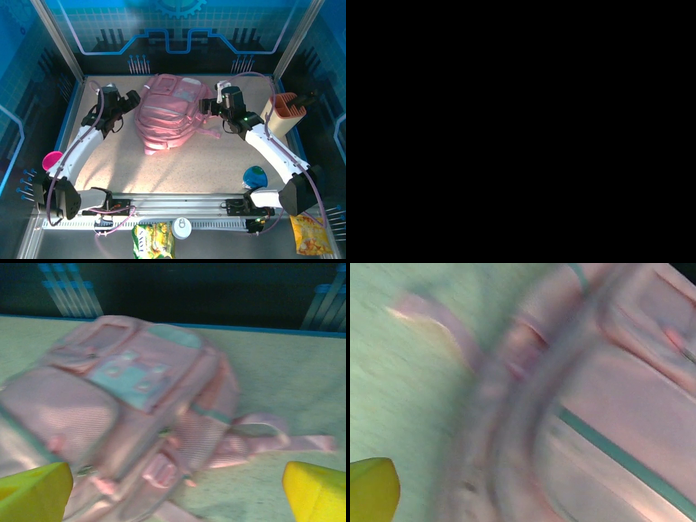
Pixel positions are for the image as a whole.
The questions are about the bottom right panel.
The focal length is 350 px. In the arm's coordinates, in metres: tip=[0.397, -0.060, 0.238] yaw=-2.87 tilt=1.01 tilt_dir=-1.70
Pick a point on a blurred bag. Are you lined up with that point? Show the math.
Blurred bag: at (640, 407)
Where the gripper would land if lowered vertically: (418, 496)
Gap right in the picture ~ 0.131 m
Gap up in the picture ~ 0.065 m
Picture right, in the arm's axes = (cos(yaw), sin(yaw)) = (cos(-2.87), sin(-2.87)) = (-0.963, -0.268)
Picture up, in the arm's axes = (-sin(yaw), cos(yaw)) = (0.268, -0.963)
Move = gap right * picture right + gap up * picture up = 0.131 * (-0.963, -0.268) + 0.065 * (0.268, -0.963) = (-0.109, -0.098) m
Goal = tip + move = (0.397, -0.060) + (-0.109, -0.098) = (0.288, -0.158) m
Length of the move = sqrt((-0.109)**2 + (-0.098)**2) = 0.147 m
Lined up (within 0.02 m)? 0.147 >= 0.02, so no
